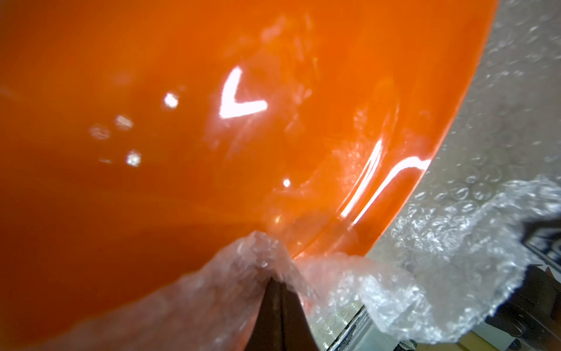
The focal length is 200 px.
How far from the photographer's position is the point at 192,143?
0.198 feet

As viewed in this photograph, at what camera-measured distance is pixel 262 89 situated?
0.204 feet

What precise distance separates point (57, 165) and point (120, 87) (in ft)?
0.077

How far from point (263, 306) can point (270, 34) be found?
8.4 centimetres

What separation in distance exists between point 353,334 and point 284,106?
254 millimetres

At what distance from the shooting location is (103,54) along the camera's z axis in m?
0.045

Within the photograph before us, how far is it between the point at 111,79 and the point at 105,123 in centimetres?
1.0

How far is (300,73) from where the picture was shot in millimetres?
64

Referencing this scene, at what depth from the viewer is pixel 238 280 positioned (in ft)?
0.284

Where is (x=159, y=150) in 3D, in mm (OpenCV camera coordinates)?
(-35, -6, 57)

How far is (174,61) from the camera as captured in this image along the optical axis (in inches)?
1.97

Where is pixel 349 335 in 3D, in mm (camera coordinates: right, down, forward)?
(77, 166, 213)

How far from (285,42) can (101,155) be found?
0.059 m

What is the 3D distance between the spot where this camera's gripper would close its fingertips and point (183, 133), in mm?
77

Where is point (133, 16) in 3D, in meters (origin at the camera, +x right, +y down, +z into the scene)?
(-0.033, -0.033, 0.044)

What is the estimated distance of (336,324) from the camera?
183 mm

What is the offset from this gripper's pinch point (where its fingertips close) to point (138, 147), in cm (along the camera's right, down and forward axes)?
(-3.9, -5.7, -4.1)

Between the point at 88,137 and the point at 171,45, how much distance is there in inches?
1.17

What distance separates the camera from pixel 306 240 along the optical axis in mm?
118

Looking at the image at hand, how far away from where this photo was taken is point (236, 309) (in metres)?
0.087
